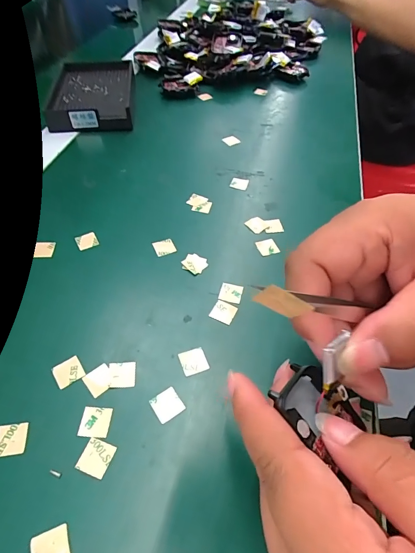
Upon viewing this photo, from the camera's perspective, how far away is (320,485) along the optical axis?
0.108 meters

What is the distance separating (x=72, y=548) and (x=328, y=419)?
0.415 feet

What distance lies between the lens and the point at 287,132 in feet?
1.238

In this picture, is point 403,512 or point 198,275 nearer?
point 403,512

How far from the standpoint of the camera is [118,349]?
0.685 ft

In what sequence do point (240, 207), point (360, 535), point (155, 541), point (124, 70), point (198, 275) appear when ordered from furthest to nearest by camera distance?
point (124, 70) > point (240, 207) > point (198, 275) > point (155, 541) > point (360, 535)

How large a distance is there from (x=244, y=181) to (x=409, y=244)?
7.80 inches

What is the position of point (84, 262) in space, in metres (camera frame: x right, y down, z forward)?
(-0.093, -0.011, 0.253)

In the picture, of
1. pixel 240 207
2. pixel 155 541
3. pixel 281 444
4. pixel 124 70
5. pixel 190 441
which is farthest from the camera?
pixel 124 70

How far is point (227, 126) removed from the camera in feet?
1.232

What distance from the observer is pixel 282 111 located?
41.4cm

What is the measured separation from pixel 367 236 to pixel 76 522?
18.4 centimetres

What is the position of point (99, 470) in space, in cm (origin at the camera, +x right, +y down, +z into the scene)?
(-5.4, 9.7, 16.8)

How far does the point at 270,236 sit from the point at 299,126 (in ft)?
0.615

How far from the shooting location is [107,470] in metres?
0.168

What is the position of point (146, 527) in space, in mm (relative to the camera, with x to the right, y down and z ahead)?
(-28, 115, 154)

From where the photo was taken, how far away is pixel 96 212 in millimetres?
288

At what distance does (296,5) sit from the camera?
68.3 cm

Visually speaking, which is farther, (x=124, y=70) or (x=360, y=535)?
(x=124, y=70)

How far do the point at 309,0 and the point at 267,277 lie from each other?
27.65 inches

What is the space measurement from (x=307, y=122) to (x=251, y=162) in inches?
4.42

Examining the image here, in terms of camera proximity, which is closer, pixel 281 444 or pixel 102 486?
pixel 281 444

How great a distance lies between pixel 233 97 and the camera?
1.412ft
